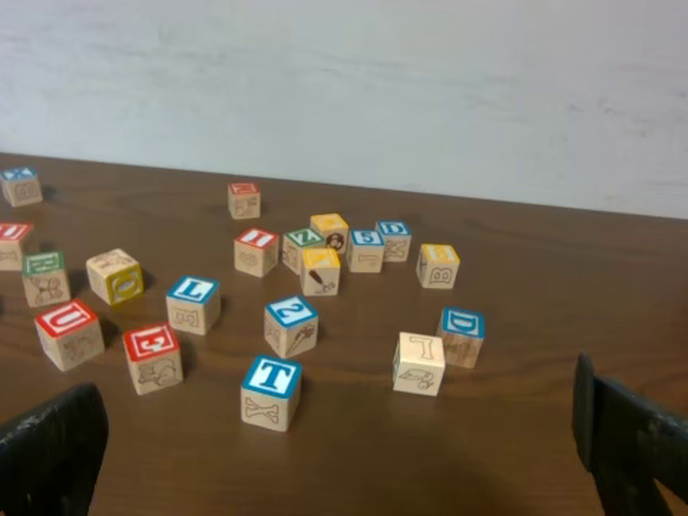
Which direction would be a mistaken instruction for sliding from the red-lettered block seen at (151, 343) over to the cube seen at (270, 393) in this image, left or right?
left
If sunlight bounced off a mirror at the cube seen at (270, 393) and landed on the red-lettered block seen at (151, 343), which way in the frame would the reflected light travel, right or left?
left
